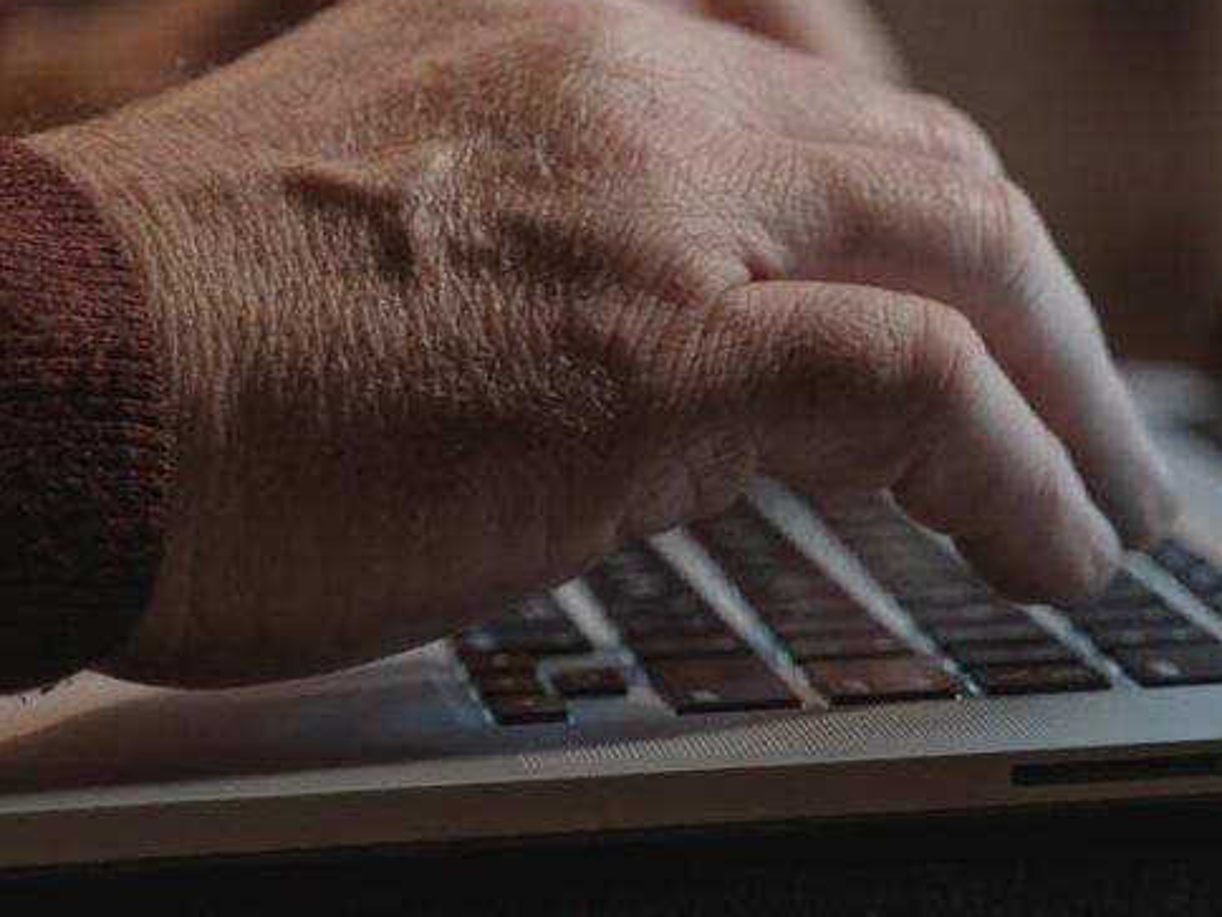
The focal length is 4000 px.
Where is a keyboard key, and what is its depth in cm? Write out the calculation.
Location: (882, 680)
Endpoints: (811, 680), (958, 688)
Span in the image = √((958 - 811)² + (688 - 680)²) = 147 px
Actual span ≈ 1.6 cm
Depth = focal length × actual span / span in the image = 4000 × 1.6 / 147 = 43.5 cm
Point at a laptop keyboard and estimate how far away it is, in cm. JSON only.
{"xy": [869, 637], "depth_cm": 46.0}
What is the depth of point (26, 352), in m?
0.411
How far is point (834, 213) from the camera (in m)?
0.460
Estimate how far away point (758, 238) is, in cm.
45.4
